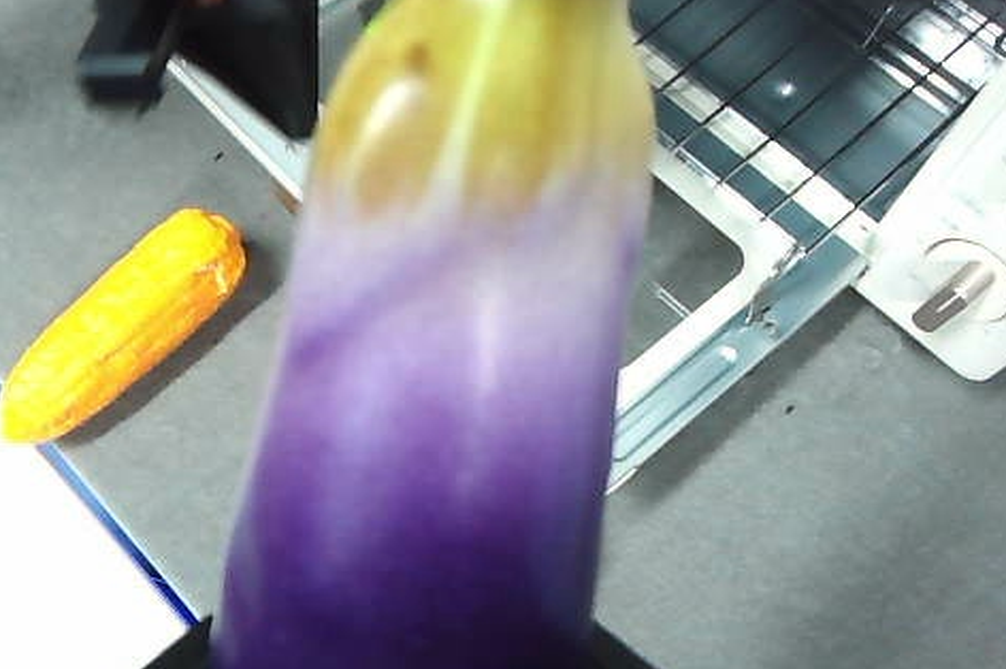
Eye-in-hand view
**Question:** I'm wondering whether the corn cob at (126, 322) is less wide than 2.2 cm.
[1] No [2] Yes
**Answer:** 1

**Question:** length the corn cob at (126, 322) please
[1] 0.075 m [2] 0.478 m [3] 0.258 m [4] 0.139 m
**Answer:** 4

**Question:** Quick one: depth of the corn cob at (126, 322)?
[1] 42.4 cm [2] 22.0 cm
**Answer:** 1

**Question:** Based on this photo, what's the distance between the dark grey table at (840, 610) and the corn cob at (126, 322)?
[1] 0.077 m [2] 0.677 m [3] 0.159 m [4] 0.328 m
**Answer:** 4

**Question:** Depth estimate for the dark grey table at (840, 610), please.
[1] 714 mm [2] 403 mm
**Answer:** 2

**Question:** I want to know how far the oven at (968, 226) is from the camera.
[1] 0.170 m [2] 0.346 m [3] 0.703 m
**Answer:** 2

